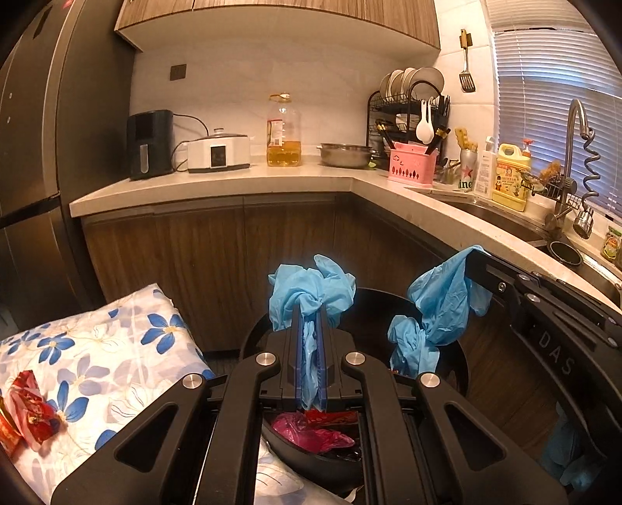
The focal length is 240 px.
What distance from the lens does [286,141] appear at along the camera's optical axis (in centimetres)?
94.8

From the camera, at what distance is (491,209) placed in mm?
646

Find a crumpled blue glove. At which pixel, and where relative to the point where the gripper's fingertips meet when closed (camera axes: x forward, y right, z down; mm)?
[311,289], offset (-7, 1, -16)

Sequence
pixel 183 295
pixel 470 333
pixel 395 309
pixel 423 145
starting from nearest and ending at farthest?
pixel 395 309 → pixel 470 333 → pixel 183 295 → pixel 423 145

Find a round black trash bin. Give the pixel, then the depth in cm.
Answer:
(455, 350), 20.9 cm

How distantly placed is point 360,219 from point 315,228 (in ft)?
0.492

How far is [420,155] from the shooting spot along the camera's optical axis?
0.647 meters

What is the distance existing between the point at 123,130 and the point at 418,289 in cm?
134.8

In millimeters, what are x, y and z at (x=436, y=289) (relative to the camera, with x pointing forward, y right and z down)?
(150, 89, 25)

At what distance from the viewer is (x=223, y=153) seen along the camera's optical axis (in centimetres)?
81.2

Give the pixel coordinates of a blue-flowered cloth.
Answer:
(117, 350)

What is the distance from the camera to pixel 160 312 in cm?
35.7

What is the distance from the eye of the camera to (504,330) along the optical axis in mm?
264

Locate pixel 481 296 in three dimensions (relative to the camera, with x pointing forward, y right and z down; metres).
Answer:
(0.125, 0.112, 0.028)

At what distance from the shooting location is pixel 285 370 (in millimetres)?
74

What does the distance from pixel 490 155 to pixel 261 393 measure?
0.968 m

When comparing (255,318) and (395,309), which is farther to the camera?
(255,318)

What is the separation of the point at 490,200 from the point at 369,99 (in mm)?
891

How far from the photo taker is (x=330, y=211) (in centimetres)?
78.1

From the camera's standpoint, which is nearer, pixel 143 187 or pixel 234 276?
pixel 143 187
